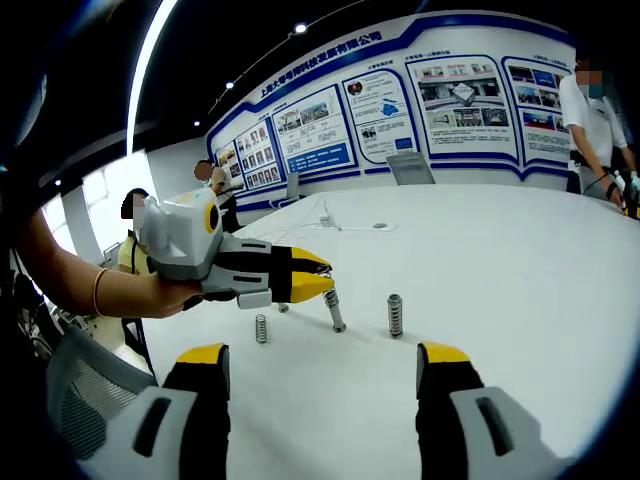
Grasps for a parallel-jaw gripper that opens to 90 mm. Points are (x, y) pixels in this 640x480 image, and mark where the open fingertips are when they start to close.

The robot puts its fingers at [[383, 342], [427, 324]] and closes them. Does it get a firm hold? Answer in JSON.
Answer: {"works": false, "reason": "misses"}

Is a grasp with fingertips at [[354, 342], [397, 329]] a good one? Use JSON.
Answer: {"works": false, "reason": "finger_hits_object"}

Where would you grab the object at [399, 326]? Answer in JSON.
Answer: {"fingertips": [[379, 320], [411, 317]]}

